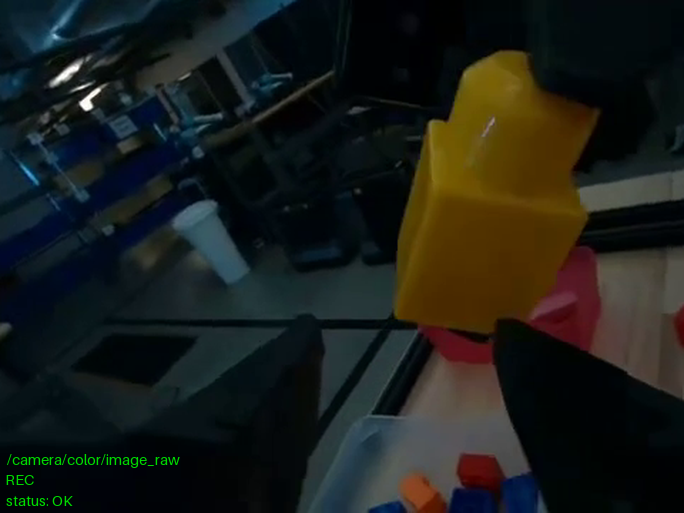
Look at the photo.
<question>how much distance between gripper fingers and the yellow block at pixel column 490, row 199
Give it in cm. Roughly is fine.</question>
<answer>The yellow block at pixel column 490, row 199 is 4 cm away.</answer>
